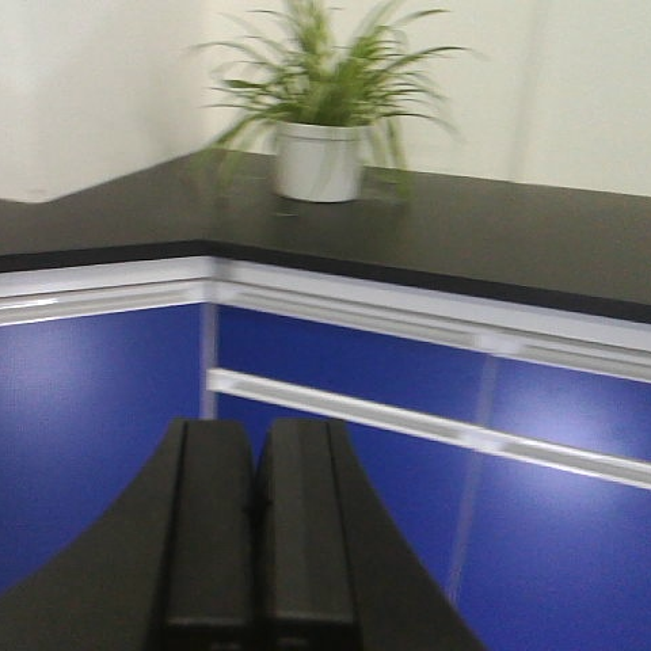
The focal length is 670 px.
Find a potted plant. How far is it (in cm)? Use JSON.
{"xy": [326, 98], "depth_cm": 108.1}
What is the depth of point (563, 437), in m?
0.87
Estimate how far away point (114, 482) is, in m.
0.99
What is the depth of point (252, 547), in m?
0.08
